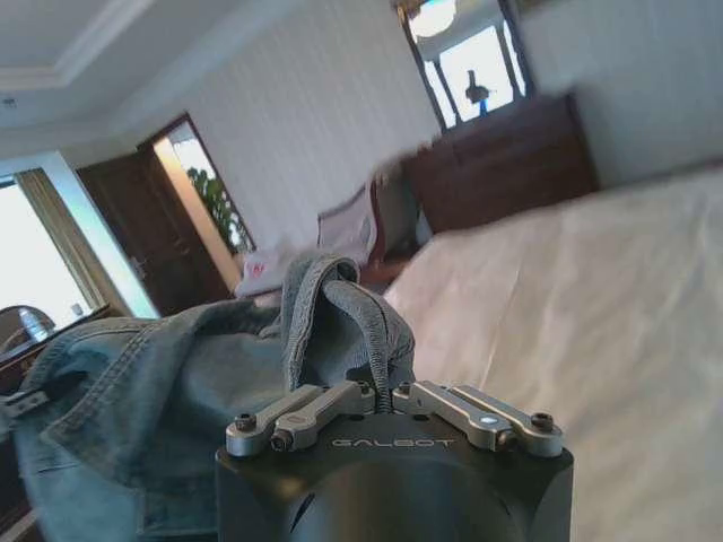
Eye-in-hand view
Question: Nearer to camera: the point at (461, 219), or the point at (702, 281)?
Answer: The point at (702, 281).

Question: How far apart, point to point, are the point at (702, 281) and the point at (469, 145)? Roughly is fine. Say it as you would aloud.
Answer: Two hundred thirty-five centimetres.

Question: Identify the one closer to the camera: the point at (241, 35) or the point at (507, 165).
Answer: The point at (507, 165).

Question: Please tell me the depth of the point at (404, 115) as seen from the camera. Roughly is fine. Say it as you would aloud.
Answer: Three hundred fifty-four centimetres.

